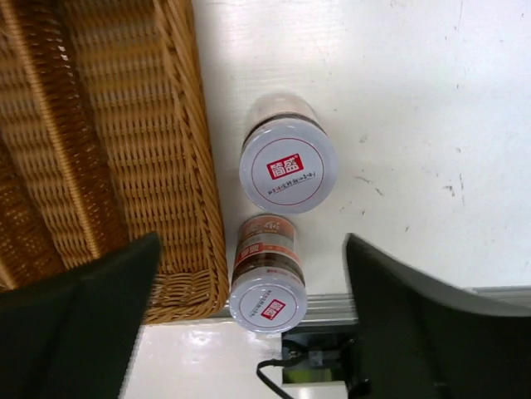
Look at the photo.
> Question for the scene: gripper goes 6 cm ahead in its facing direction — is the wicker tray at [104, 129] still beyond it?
yes
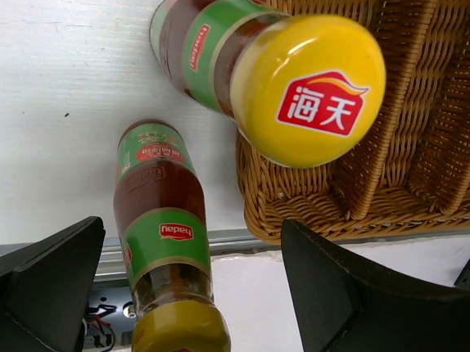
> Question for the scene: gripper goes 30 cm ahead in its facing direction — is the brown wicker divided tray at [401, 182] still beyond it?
no
